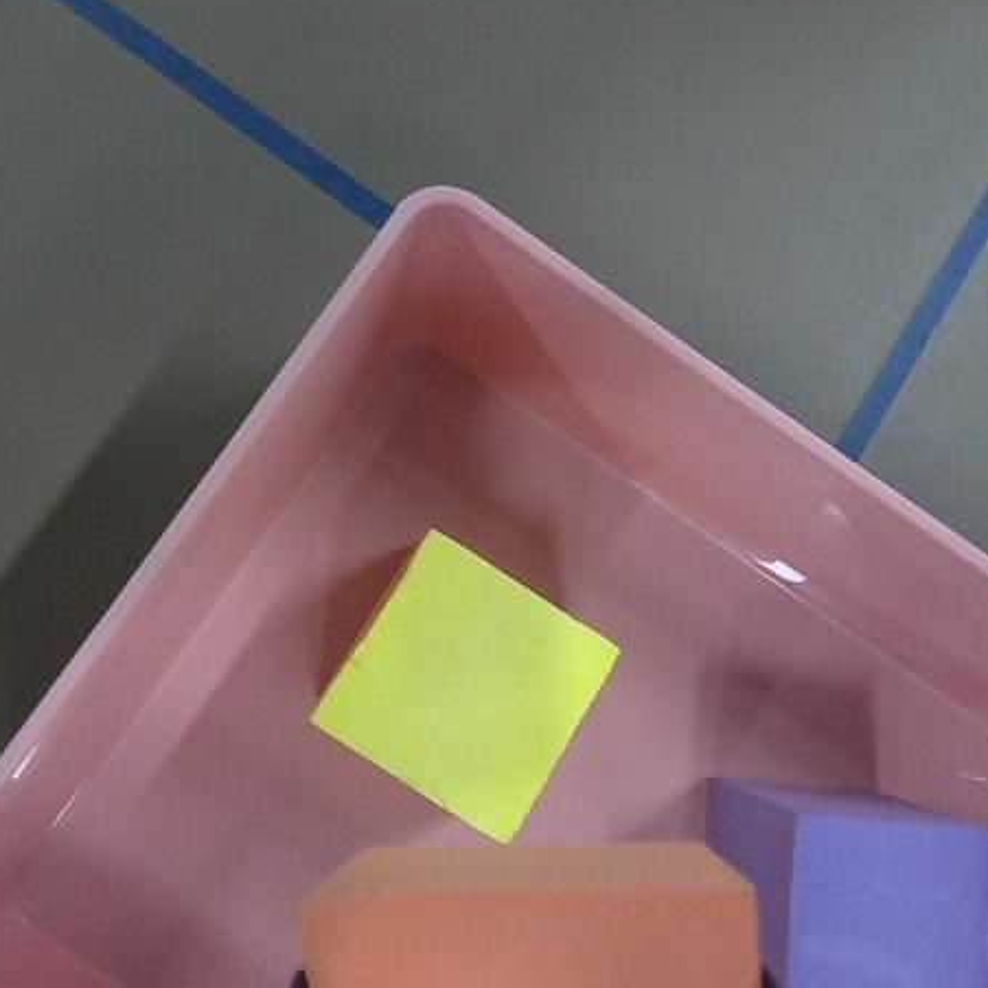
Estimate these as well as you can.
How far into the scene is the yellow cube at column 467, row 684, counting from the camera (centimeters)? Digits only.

27.2

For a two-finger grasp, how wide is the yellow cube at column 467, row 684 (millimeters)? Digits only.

64

